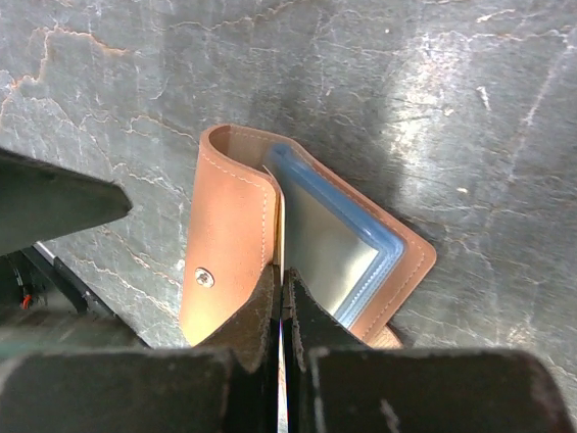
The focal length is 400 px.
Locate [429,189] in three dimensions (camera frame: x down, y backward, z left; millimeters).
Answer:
(-9, -140, -49)

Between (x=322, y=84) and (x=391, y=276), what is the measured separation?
0.08m

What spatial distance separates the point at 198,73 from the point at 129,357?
0.17 metres

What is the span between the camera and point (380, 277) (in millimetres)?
141

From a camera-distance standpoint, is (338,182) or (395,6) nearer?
(395,6)

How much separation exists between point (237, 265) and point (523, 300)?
98mm

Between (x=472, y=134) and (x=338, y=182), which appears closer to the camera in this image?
(x=472, y=134)

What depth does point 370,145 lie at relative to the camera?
14.8 cm

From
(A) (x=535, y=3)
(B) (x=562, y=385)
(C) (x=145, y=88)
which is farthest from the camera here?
(C) (x=145, y=88)

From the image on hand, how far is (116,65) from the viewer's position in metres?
0.22

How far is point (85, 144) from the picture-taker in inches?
10.12

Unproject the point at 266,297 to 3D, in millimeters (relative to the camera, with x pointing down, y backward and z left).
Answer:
(23, -111, 6)

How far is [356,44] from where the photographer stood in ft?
0.46

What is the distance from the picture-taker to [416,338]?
0.516 ft

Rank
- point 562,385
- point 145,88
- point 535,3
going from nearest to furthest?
point 535,3 < point 562,385 < point 145,88

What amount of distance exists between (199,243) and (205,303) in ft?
0.09

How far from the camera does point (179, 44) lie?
189 millimetres

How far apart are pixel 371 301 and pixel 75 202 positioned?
0.12m

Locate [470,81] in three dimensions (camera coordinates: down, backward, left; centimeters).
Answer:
(-4.2, -12.4, -5.6)

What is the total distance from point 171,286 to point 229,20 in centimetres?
15.4

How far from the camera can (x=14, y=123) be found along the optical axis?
307 mm

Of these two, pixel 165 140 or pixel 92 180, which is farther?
pixel 165 140

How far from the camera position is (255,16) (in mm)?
162
